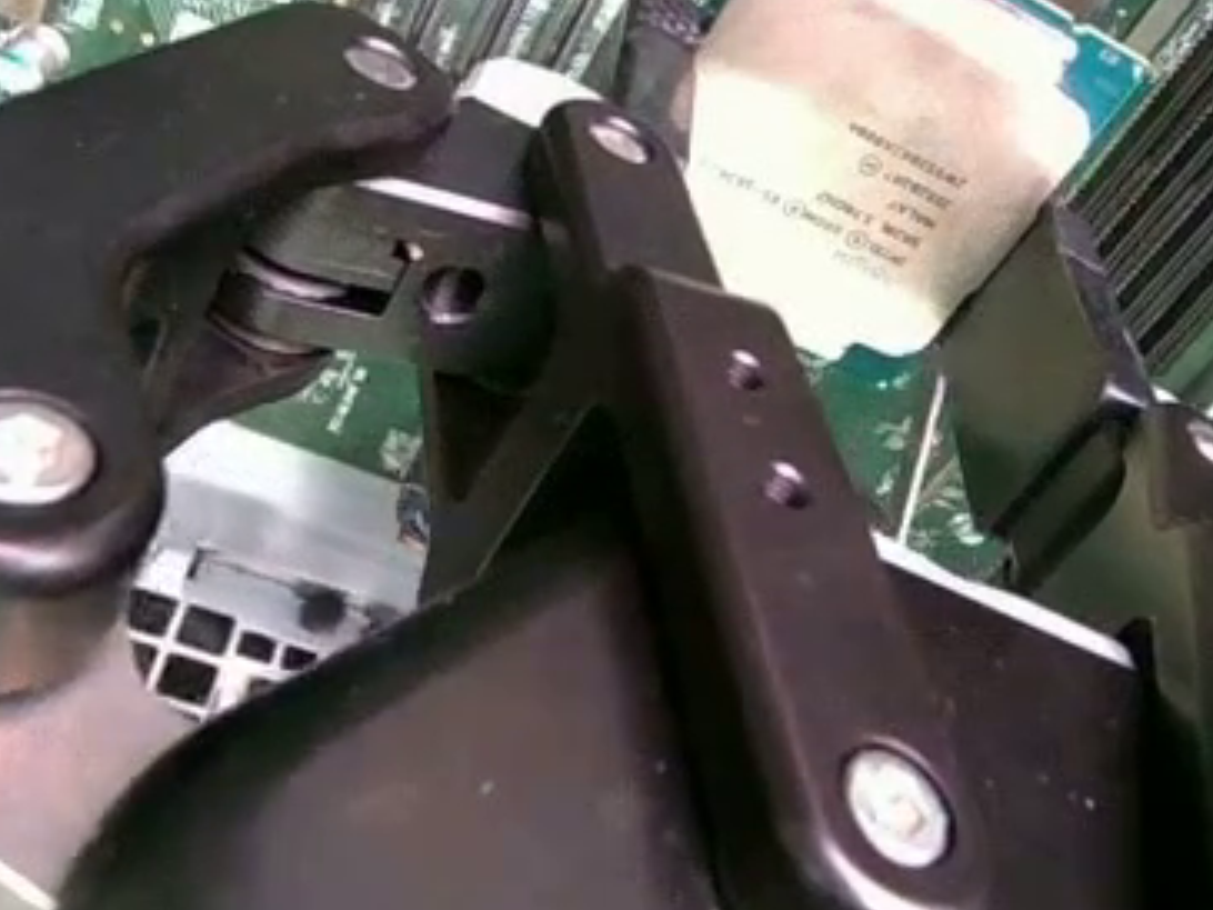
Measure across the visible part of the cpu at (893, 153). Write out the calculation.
True span ≈ 4.2 cm
Opposite edges: (704, 44), (1021, 228)
Apparent span = √((1021 − 704)² + (228 − 44)²) = 367 px
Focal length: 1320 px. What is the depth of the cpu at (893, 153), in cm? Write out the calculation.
Distance = focal length × true span / apparent span = 1320 × 4.2 / 367 = 15.1 cm
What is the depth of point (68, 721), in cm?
6.2
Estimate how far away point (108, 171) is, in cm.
8.0
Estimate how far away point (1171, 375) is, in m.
0.250
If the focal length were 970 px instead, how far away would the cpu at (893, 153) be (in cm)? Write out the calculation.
Distance = focal length × true span / apparent span = 970 × 4.2 / 367 = 11.1 cm
